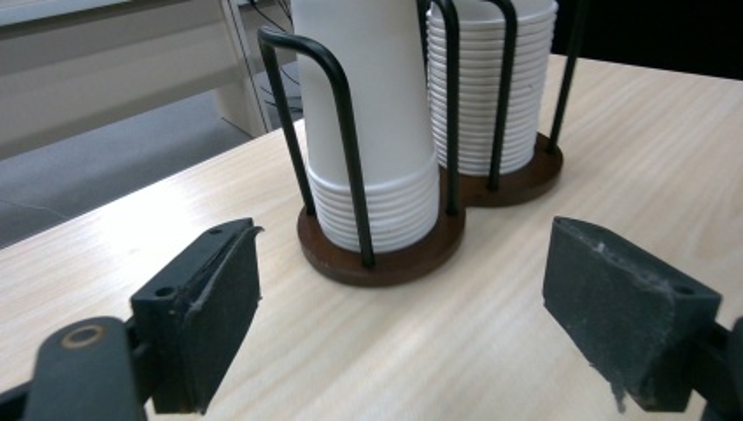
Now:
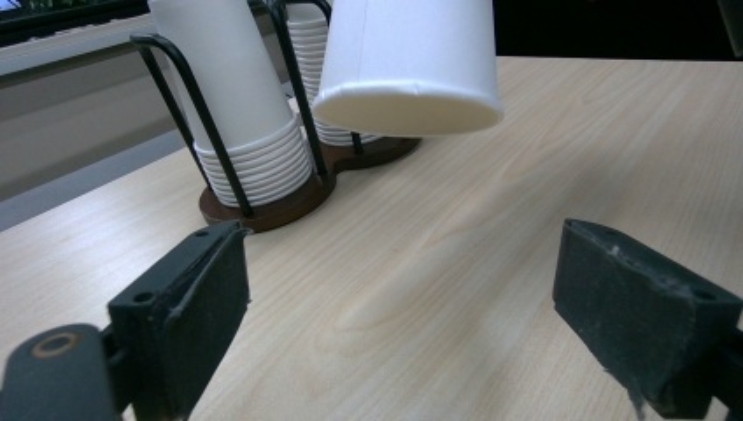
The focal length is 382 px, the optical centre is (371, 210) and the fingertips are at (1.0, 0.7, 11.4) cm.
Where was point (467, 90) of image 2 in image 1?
out of view
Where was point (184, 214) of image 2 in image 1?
[274, 240]
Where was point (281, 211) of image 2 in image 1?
[410, 266]
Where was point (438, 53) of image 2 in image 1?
out of view
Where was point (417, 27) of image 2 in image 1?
out of view
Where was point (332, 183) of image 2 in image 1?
[461, 226]
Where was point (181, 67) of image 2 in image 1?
[337, 85]
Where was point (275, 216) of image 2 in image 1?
[401, 270]
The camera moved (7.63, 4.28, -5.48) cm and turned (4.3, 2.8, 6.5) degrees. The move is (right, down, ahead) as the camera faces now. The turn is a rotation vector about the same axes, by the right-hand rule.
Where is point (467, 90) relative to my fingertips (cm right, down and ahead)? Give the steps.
In image 1: out of view, so can't triangulate
Estimated depth ≈ 12.7 cm
Right of the camera = (x − centre x) × depth / focal length = (467 − 371) × 12.7 / 382 = 3.2 cm
Down from the camera = (y − centre y) × depth / focal length = (90 − 210) × 12.7 / 382 = -4.0 cm
From the fingertips = (right, down, depth) − fingertips = (3.2, -4.0, 12.7) − (1.0, 0.7, 11.4) = (2.2, -4.7, 1.3) cm
Is that point where the fingertips would close? no
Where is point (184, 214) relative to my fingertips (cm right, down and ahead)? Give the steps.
In image 1: (274, 240)
Lens distortion: small
Corrected for the turn = (274, 240) rotated by (-4.3, -2.8, -6.5) degrees = (259, 282)
Parallax in x = 259 − 184 = 75 px
Pixels from centre = 259 − 371 = -112 px
Depth = (focal length × move right − pixels from centre × move ahead) / parallax = (382 × 7.63 − (-112) × (-5.48)) / 75 = (2914.66 − 613.76) / 75 = 2300.9 / 75 = 30.7 cm
Right of the camera = (x − centre x) × depth / focal length = (184 − 371) × 30.7 / 382 = -15.0 cm
Down from the camera = (y − centre y) × depth / focal length = (214 − 210) × 30.7 / 382 = 0.3 cm
From the fingertips = (right, down, depth) − fingertips = (-15.0, 0.3, 30.7) − (1.0, 0.7, 11.4) = (-16.0, -0.4, 19.3) cm
Is that point where the fingertips would close? no
